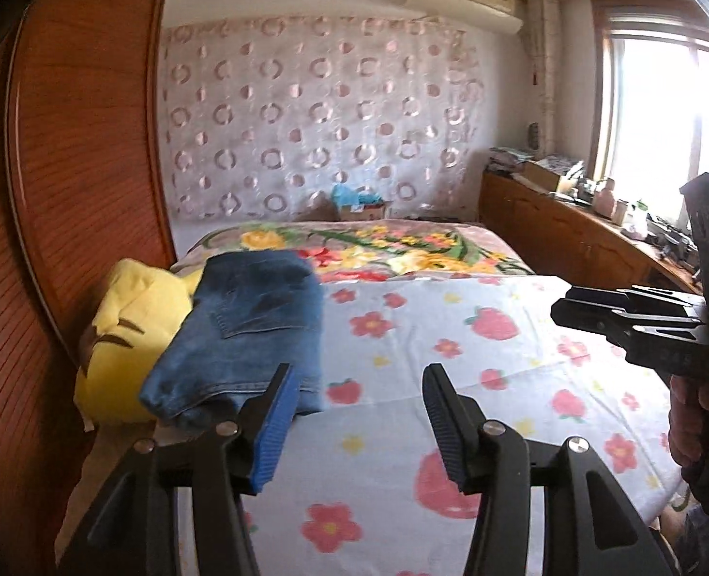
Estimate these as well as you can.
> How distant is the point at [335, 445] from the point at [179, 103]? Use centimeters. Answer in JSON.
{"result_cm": 215.7}
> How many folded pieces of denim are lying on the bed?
One
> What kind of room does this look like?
It looks like a bedroom with a large bed and wooden furniture.
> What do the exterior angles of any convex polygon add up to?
The exterior angles of any convex polygon, one at each vertex, add up to 360 degrees.
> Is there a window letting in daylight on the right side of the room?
Yes, a bright one.
